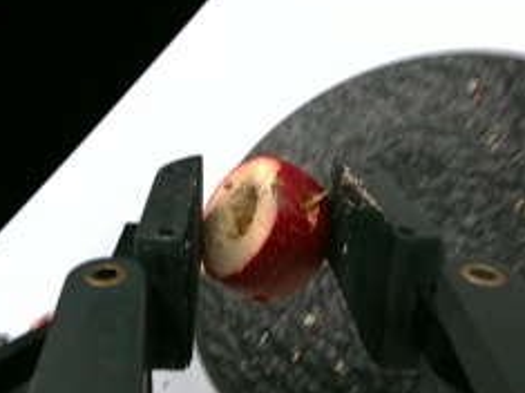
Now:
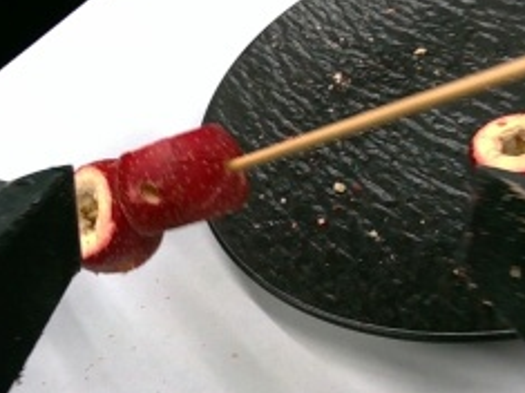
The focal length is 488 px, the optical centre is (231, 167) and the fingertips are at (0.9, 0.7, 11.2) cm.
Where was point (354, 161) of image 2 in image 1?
[323, 290]
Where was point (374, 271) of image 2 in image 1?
out of view
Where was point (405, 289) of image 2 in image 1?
out of view
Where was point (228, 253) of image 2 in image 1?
out of view
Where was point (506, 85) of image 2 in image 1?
[442, 207]
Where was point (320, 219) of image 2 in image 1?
[295, 354]
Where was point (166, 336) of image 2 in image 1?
out of view
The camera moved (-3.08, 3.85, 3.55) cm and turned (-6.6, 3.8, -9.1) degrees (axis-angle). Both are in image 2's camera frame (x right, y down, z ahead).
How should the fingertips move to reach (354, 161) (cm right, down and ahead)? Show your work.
Match in image 1: (323, 290)
Lens distortion: small
Corrected for the turn = (323, 290) rotated by (6.6, -3.8, 9.1) degrees = (273, 241)
Parallax in x = 273 - 354 = -81 px
Pixels from centre = 273 - 231 = 42 px
Depth = (focal length * move right - pixels from centre * move ahead) / parallax = (488 * (-3.08) - 42 * 3.55) / (-81) = (-1503.04 - 149.1) / (-81) = -1652.14 / (-81) = 20.4 cm
Right of the camera = (x - centre x) * depth / focal length = (354 - 231) * 20.4 / 488 = 5.1 cm
Down from the camera = (y - centre y) * depth / focal length = (161 - 167) * 20.4 / 488 = -0.3 cm
From the fingertips = (right, down, depth) - fingertips = (5.1, -0.3, 20.4) - (0.9, 0.7, 11.2) = (4.2, -1.0, 9.2) cm
Would the fingertips close on that exact spot? no
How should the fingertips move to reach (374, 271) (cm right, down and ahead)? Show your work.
Match in image 1: out of view, so can't triangulate
Depth ≈ 15.8 cm
Right of the camera = (x - centre x) * depth / focal length = (374 - 231) * 15.8 / 488 = 4.6 cm
Down from the camera = (y - centre y) * depth / focal length = (271 - 167) * 15.8 / 488 = 3.4 cm
From the fingertips = (right, down, depth) - fingertips = (4.6, 3.4, 15.8) - (0.9, 0.7, 11.2) = (3.7, 2.7, 4.6) cm
Would the fingertips close on that exact spot? no
